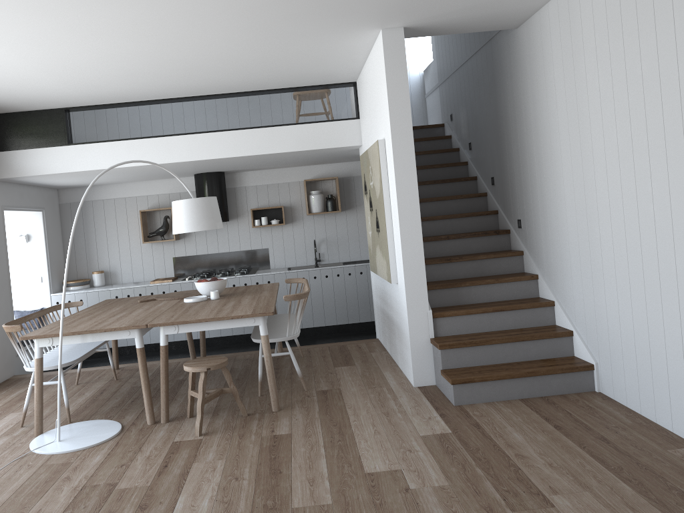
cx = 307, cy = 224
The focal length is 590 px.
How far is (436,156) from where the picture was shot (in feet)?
22.7

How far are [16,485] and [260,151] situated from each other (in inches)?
154

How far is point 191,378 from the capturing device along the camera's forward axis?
4.35 metres

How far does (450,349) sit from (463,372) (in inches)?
8.0

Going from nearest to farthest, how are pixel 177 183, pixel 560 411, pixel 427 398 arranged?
pixel 560 411 < pixel 427 398 < pixel 177 183

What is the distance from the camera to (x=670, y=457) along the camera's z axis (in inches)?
120

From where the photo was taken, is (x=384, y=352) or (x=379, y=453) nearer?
(x=379, y=453)

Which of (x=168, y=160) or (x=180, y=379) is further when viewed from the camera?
(x=168, y=160)

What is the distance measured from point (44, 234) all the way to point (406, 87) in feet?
17.4

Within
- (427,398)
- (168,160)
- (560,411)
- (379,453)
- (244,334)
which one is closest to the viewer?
(379,453)

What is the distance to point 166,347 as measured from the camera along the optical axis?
4422 mm

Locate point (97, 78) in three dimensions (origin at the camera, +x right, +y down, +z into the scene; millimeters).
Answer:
(-1897, -1315, 5300)

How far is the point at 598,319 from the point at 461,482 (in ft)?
5.79

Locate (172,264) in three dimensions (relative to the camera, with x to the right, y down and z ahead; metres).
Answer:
(-1.89, 0.56, 8.27)

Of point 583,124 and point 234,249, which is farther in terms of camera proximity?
point 234,249

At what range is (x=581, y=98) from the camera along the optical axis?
4044 millimetres

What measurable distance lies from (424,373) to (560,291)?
1.25 meters

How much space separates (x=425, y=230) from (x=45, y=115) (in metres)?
4.19

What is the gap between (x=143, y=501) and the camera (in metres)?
3.14

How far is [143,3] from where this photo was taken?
12.0ft

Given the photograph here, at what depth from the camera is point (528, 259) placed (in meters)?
5.16

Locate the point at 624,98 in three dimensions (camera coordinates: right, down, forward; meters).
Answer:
(1.90, -0.76, 3.53)

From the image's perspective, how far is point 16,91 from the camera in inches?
215
